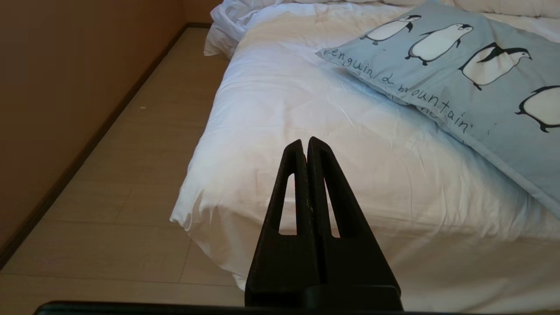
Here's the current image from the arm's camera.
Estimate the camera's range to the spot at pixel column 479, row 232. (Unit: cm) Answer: 45.0 centimeters.
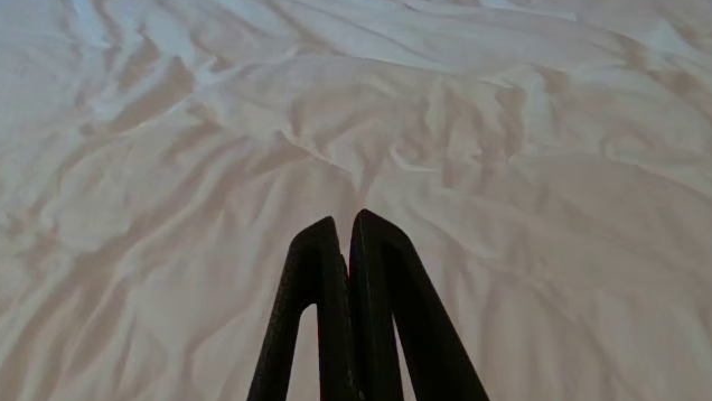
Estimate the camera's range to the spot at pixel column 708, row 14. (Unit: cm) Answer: 90.8 centimeters.
